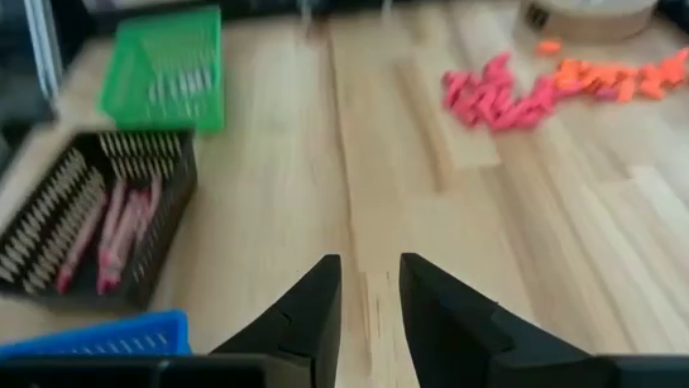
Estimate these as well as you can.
Determine whether the point at 233,163 is located at a distance greater than 600mm from the camera. Answer yes or no.

No

How far is the point at 579,287 from where the picture was taken? Reply in plain English.

Around 278mm.

Can you tell how far the point at 219,9 is from the camera? Reply in plain English.

About 552mm.

The point at 487,3 and the point at 530,159: which is further from the camera? Reply in plain English.

The point at 487,3 is farther.

What's the range from the camera to the point at 250,20? Reply in plain English.

Approximately 558mm.

From where this photo was taken, how far away is the point at 149,87? Reply in plain English.

Somewhere near 463mm.

